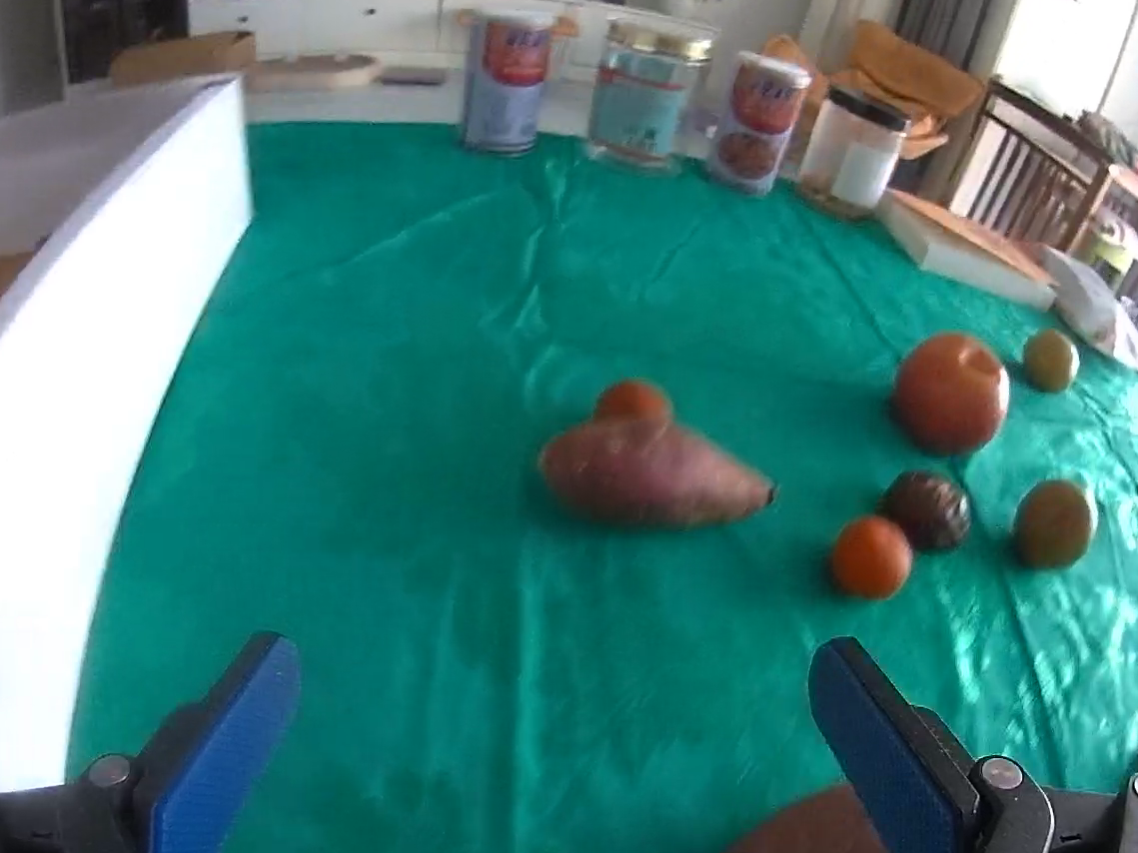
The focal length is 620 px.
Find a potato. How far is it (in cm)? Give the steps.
Location: (611, 470)
Opposite edges: (657, 421), (657, 526)
Apparent size = 526 - 421 = 105 px
Real size ≈ 3.7 cm
Depth = focal length * real size / apparent size = 620 * 3.7 / 105 = 21.8 cm
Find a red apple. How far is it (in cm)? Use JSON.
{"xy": [950, 394], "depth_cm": 26.9}
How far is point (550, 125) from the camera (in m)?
1.91
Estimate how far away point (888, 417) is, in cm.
31.0
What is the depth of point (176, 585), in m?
0.19
